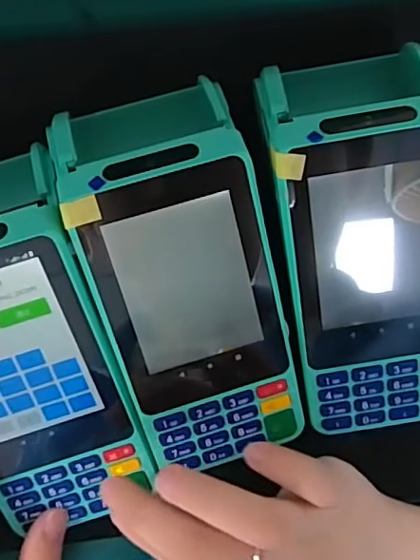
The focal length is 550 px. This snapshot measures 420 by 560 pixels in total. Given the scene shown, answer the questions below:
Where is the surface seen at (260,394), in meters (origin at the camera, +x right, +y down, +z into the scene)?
(0.023, 0.051, 0.253)

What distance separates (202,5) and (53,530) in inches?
10.14

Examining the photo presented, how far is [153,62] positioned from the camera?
0.27 meters

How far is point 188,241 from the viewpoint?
0.22 metres

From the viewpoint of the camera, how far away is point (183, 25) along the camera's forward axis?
0.27m

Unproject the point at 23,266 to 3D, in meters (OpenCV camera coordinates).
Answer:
(-0.072, -0.006, 0.216)

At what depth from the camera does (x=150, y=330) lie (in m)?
0.23

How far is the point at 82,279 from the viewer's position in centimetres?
22.1

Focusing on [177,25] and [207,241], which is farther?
[177,25]

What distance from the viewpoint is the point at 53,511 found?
258 mm

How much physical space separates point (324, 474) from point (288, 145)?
127mm

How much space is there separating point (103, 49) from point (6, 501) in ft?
0.72

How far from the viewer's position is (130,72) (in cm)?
27.3

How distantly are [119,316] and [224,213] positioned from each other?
0.06 metres

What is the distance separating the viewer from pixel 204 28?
26.9cm

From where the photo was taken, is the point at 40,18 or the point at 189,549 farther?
the point at 40,18

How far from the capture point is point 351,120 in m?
0.21

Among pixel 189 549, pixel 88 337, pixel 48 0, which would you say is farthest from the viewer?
pixel 48 0

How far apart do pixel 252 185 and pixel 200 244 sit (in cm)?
3.2

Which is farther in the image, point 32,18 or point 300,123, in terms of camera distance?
point 32,18

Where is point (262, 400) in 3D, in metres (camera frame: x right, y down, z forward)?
(0.024, 0.055, 0.254)

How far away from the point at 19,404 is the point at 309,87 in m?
0.19

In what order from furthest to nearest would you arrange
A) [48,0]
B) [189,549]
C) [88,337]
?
[48,0] > [88,337] > [189,549]
